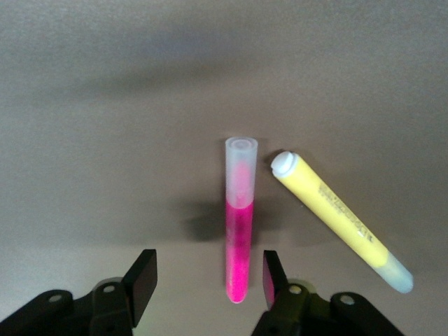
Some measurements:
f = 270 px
<question>From where this photo was taken, how far away is the yellow marker at column 341, row 220 in centimeters? Just the number.</question>
<answer>14.8</answer>
<question>What's the actual width across the pink marker at column 238, row 239 in centimeters? Just the number.</question>
<answer>1.6</answer>
<question>The yellow marker at column 341, row 220 — how wide is it in reality in centimeters? Just the number.</question>
<answer>1.5</answer>
